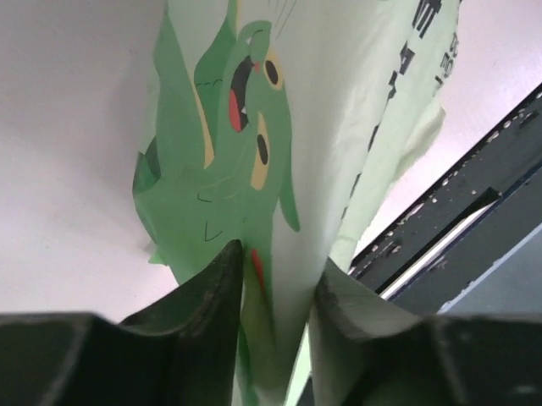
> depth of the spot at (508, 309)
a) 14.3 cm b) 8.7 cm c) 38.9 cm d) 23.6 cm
c
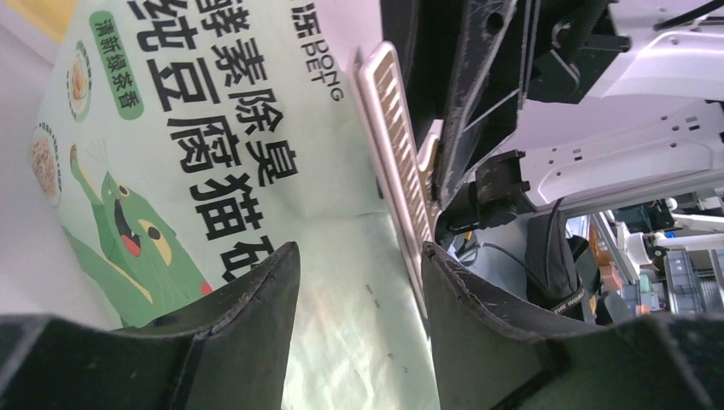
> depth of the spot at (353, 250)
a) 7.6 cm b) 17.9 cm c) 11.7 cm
b
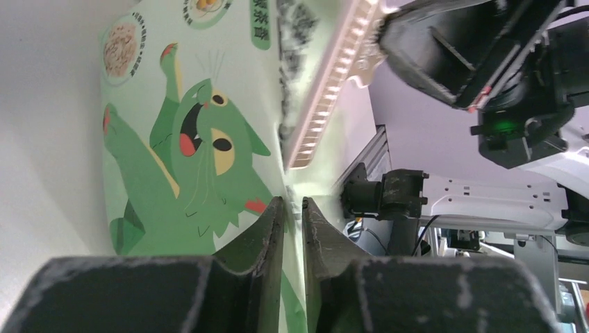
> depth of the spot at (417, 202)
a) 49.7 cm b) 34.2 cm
a
